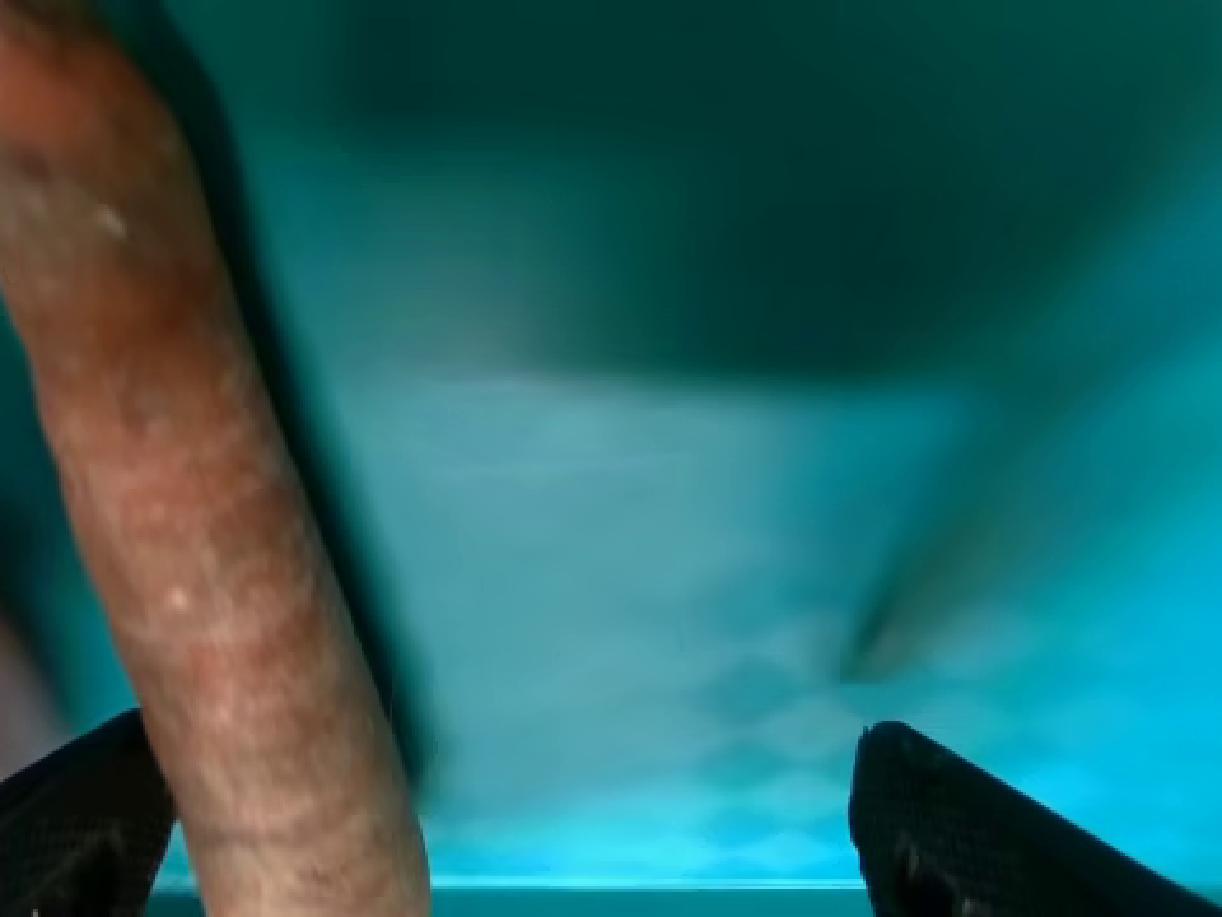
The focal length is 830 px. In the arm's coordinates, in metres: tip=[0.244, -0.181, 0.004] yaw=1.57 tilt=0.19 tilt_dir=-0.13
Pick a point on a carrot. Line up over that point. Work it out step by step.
Carrot: pixel (194, 526)
Going straight down, the gripper lands at: (512, 667)
Offset right in the image ≈ -0.027 m
Offset up in the image ≈ 0.035 m
Image right, in the arm's axes = (cos(yaw), sin(yaw)) = (cos(1.57), sin(1.57)) = (0.001, 1.000)
Image up, in the arm's axes = (-sin(yaw), cos(yaw)) = (-1.000, 0.001)
Move = offset right × image right + offset up × image up = -0.027 × (0.001, 1.000) + 0.035 × (-1.000, 0.001) = (-0.035, -0.027) m
Goal = tip + move = (0.244, -0.181) + (-0.035, -0.027) = (0.209, -0.208) m
Distance to move = √((-0.035)² + (-0.027)²) = 0.044 m
Lined up before moving (within 0.02 m)? 0.044 ≥ 0.02, so no
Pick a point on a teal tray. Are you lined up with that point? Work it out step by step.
Teal tray: pixel (749, 276)
Going straight down, the gripper lands at: (512, 667)
Offset right in the image ≈ 0.021 m
Offset up in the image ≈ 0.054 m
Image right, in the arm's axes = (cos(yaw), sin(yaw)) = (cos(1.57), sin(1.57)) = (0.001, 1.000)
Image up, in the arm's axes = (-sin(yaw), cos(yaw)) = (-1.000, 0.001)
Move = offset right × image right + offset up × image up = 0.021 × (0.001, 1.000) + 0.054 × (-1.000, 0.001) = (-0.054, 0.021) m
Goal = tip + move = (0.244, -0.181) + (-0.054, 0.021) = (0.190, -0.160) m
Distance to move = √((-0.054)² + 0.021²) = 0.058 m
Lined up (within 0.02 m)? 0.058 ≥ 0.02, so no
